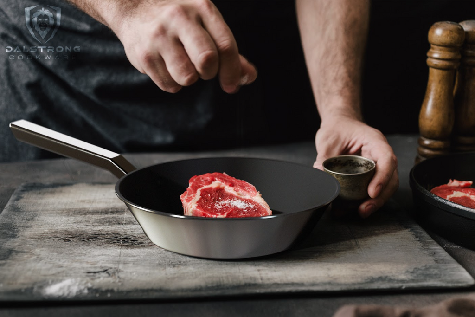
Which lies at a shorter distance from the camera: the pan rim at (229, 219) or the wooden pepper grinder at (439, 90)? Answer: It's the pan rim.
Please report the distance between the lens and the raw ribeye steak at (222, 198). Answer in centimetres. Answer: It's 91.7 cm away.
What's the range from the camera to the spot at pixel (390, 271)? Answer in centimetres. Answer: The depth is 82.3 cm.
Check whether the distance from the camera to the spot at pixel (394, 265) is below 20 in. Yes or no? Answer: No
